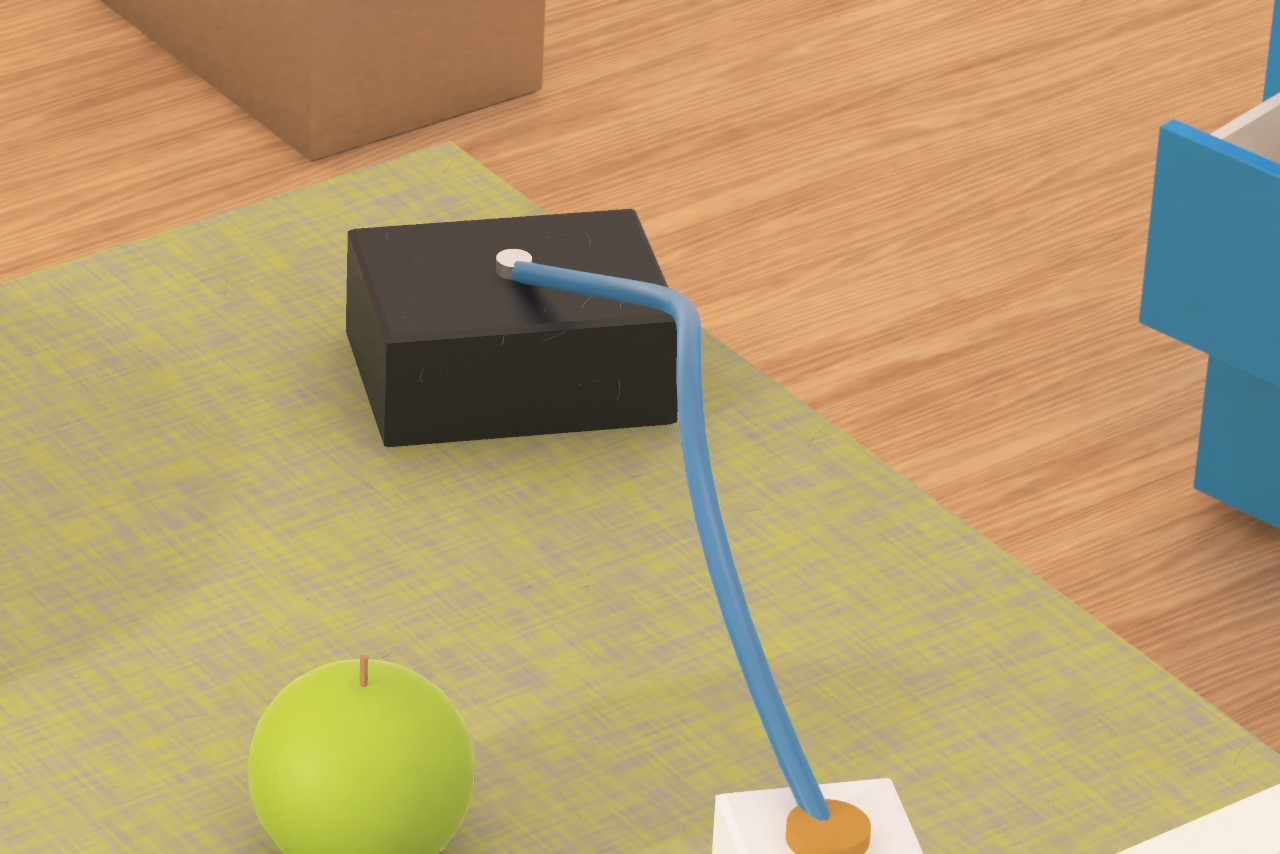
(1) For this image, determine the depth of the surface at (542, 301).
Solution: About 191 centimeters.
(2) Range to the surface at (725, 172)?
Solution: About 353 centimeters.
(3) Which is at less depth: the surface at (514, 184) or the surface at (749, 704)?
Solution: The surface at (749, 704).
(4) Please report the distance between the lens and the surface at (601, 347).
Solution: About 190 centimeters.
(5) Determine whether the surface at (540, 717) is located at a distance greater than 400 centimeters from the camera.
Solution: No.
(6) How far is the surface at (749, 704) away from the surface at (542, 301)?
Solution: About 19 centimeters.
